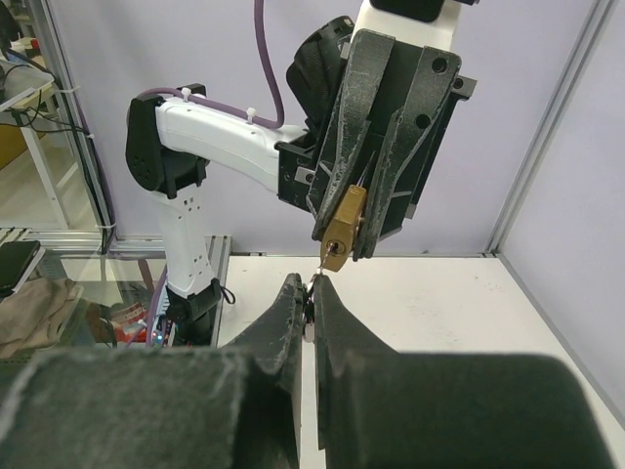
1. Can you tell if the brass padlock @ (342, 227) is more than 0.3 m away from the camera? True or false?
false
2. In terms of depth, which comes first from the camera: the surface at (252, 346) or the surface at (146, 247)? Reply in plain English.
Looks like the surface at (252, 346).
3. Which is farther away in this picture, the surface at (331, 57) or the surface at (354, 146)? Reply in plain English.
The surface at (331, 57), by depth.
